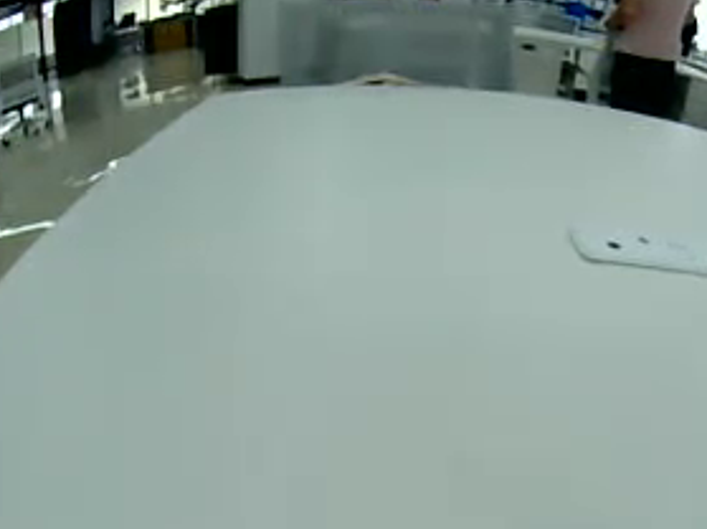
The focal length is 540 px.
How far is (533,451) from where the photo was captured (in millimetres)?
200

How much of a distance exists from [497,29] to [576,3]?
4812mm

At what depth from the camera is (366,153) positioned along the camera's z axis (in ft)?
1.757

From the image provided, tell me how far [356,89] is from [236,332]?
24.93 inches

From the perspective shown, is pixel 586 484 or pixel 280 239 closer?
pixel 586 484

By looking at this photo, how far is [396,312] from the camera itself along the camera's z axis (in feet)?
0.955

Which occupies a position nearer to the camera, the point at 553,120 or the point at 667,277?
the point at 667,277

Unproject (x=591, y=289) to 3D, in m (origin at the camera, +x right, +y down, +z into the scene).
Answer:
(0.146, 0.012, 0.312)

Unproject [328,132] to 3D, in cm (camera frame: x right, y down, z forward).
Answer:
(-3.4, -15.1, 60.6)

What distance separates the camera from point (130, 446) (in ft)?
0.712

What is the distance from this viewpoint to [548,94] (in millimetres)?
2809

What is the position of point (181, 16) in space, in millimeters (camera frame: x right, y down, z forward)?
(-2076, -2906, 5482)

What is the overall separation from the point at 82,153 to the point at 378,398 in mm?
4174

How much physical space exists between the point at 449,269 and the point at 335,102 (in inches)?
19.39

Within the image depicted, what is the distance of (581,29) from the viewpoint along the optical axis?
434.9 cm

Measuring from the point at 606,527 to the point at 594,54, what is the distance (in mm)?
3343

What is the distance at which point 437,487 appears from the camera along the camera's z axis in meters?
0.189

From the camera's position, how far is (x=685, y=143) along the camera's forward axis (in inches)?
28.08

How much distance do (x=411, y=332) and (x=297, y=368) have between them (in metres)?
0.062

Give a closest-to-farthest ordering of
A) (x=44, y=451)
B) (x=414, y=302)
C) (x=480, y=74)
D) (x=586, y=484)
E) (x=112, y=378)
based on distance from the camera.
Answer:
(x=586, y=484) → (x=44, y=451) → (x=112, y=378) → (x=414, y=302) → (x=480, y=74)

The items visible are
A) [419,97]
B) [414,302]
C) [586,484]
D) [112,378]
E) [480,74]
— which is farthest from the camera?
[480,74]

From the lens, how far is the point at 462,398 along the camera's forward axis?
0.757 ft

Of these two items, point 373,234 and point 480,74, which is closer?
point 373,234
